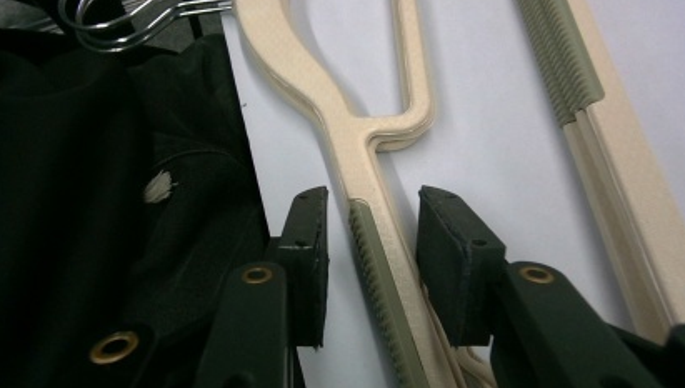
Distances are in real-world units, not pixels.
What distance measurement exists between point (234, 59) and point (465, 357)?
0.458ft

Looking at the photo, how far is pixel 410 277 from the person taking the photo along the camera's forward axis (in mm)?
104

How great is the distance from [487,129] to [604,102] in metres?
0.037

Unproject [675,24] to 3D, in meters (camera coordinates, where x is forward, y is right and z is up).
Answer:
(0.135, 0.125, 0.064)

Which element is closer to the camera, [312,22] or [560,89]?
[560,89]

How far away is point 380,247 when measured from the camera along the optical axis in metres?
0.111

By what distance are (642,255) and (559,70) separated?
0.068 m

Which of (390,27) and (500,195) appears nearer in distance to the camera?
(500,195)

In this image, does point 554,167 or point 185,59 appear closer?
point 554,167

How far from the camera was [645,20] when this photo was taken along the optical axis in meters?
0.137

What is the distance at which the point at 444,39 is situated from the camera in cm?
14.5

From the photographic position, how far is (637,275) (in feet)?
0.330

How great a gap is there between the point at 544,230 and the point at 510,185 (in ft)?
0.056

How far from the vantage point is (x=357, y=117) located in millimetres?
124

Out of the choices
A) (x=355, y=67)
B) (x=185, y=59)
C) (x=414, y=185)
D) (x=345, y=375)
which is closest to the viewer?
(x=345, y=375)

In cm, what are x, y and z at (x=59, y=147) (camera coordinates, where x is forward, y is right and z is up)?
(15.4, -12.1, 2.0)

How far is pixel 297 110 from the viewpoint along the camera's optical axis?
0.453ft

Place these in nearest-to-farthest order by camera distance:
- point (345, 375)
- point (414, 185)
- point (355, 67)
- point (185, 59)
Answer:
point (345, 375) < point (414, 185) < point (355, 67) < point (185, 59)

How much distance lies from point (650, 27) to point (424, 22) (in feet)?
0.276

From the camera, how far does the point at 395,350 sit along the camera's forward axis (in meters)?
0.097

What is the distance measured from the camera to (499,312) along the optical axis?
6.7 cm

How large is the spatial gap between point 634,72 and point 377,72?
0.302 feet

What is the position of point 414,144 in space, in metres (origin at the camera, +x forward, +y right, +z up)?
(0.127, 0.025, 0.018)
